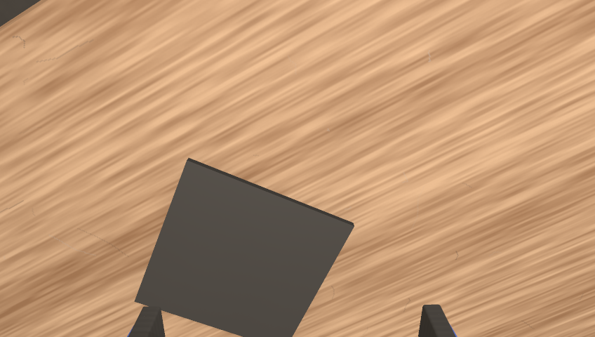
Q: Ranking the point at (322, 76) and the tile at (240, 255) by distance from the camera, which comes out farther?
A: tile at (240, 255)
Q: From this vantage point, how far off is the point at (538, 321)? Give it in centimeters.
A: 23.8
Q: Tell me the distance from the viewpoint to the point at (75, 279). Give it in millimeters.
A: 219
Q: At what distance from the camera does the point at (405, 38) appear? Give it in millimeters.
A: 177
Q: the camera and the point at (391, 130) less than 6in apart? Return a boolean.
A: False
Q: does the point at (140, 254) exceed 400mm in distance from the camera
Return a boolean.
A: False
